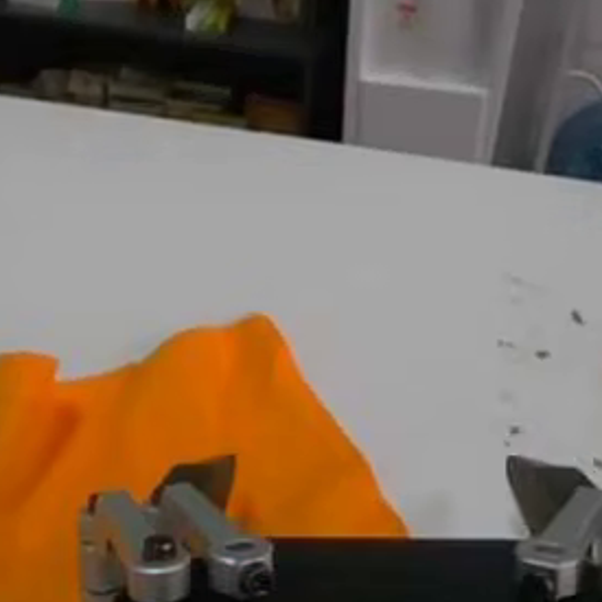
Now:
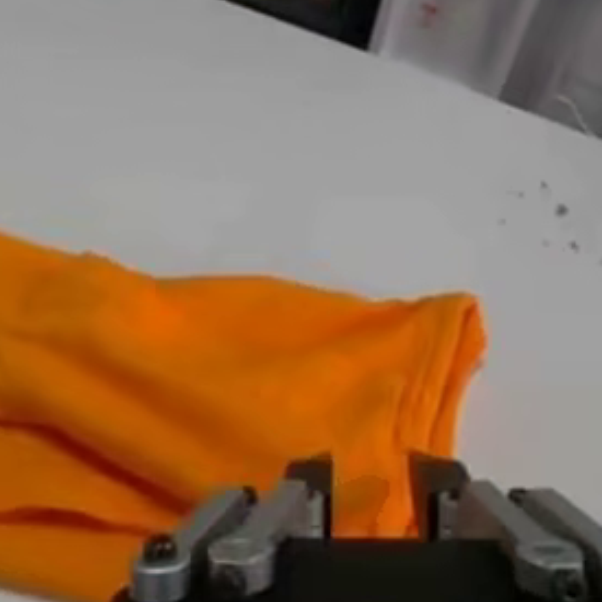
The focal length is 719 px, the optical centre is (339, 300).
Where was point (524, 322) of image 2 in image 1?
out of view
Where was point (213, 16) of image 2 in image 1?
[51, 139]
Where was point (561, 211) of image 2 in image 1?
out of view
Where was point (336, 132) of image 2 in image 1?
[218, 315]
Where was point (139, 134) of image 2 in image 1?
out of view
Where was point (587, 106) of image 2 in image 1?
out of view
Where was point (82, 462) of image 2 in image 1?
out of view
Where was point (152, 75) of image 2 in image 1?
out of view
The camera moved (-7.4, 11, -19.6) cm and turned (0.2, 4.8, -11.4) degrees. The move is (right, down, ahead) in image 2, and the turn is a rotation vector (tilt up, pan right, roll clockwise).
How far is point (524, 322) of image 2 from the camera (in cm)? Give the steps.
Match in image 1: out of view, so can't triangulate
Estimated depth ≈ 38.3 cm
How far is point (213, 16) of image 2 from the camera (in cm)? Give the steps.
Match in image 1: (51, 139)
Lens distortion: small
Without the rotation = (51, 139) rotated by (-0.2, -4.8, 11.4) degrees = (19, 74)
Shift in x = 19 − 213 = -194 px
Pixels from centre = 19 − 339 = -320 px
Depth = (focal length × move right − pixels from centre × move ahead) ÷ shift = (719 × (-7.4) − (-320) × (-19.6)) ÷ (-194) = (-5320.6 − 6272) ÷ (-194) = -11592.6 ÷ (-194) = 59.8 cm
